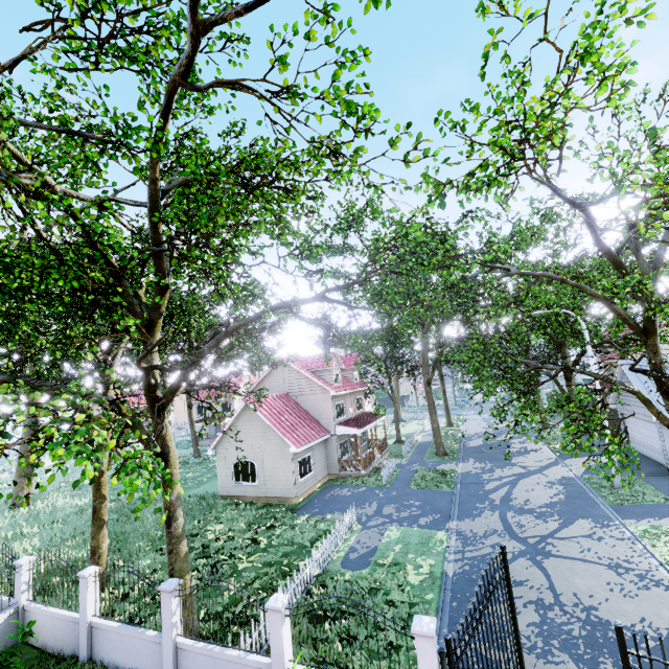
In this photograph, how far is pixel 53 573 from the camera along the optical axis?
577 inches

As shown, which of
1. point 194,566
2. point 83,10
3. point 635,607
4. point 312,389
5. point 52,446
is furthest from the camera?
point 312,389

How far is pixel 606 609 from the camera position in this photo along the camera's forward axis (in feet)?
31.9

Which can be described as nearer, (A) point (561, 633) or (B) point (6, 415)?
(B) point (6, 415)

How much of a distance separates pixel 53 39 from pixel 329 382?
22.4 meters

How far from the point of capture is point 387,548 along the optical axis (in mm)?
14328

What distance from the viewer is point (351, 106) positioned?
666 cm

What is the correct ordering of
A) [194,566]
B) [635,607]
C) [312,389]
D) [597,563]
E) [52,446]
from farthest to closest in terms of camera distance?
[312,389] > [194,566] > [597,563] > [635,607] > [52,446]

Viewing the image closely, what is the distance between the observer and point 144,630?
9086mm

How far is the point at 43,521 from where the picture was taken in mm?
21531

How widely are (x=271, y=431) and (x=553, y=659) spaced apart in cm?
1642

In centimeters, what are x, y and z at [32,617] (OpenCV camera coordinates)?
(-970, 909, 1076)

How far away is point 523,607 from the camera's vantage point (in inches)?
400

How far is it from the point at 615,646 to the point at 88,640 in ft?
46.9

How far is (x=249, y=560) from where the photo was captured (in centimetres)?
1449

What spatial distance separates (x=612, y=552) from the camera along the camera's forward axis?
1247 centimetres

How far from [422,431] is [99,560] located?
34230 mm

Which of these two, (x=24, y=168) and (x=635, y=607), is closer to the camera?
(x=24, y=168)

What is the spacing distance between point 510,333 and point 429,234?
565 inches

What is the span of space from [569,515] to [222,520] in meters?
17.6

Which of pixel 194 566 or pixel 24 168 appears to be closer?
pixel 24 168

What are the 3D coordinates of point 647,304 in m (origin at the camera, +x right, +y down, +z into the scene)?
(8.20, -0.78, 8.77)

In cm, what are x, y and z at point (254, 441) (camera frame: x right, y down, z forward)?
(-525, 703, 2195)
